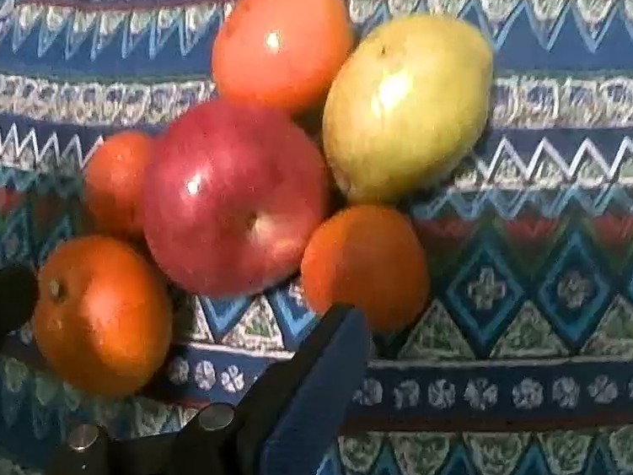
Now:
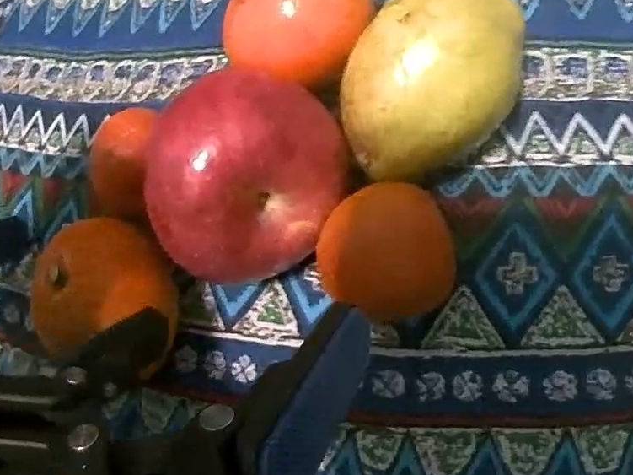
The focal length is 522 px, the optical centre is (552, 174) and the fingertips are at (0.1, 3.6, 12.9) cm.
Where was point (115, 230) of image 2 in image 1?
[110, 248]
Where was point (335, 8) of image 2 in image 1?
[316, 41]
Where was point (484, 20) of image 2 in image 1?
[454, 54]
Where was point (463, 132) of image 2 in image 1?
[433, 160]
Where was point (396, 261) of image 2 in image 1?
[374, 277]
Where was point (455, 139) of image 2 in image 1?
[427, 167]
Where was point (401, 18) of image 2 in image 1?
[378, 53]
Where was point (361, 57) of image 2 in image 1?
[341, 89]
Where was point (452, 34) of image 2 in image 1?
[424, 68]
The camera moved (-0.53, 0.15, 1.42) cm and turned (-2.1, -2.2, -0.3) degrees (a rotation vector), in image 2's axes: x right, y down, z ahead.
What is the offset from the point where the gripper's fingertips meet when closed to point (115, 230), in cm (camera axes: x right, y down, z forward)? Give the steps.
Same point in image 1: (110, 248)
Lens distortion: too large to triangulate
Estimated depth ~ 13.4 cm
Right of the camera ~ -15.3 cm
Down from the camera ~ 2.0 cm
From the fingertips = (right, down, depth) - fingertips = (-15.3, 2.0, 13.4) - (0.1, 3.6, 12.9) = (-15.4, -1.6, 0.5) cm
Between the fingers? no
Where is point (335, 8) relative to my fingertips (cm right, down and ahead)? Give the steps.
Same point in image 1: (316, 41)
Lens distortion: too large to triangulate
Estimated depth ~ 16.8 cm
Right of the camera ~ -7.8 cm
Down from the camera ~ -5.9 cm
From the fingertips = (right, down, depth) - fingertips = (-7.8, -5.9, 16.8) - (0.1, 3.6, 12.9) = (-7.9, -9.5, 3.9) cm
Between the fingers? no
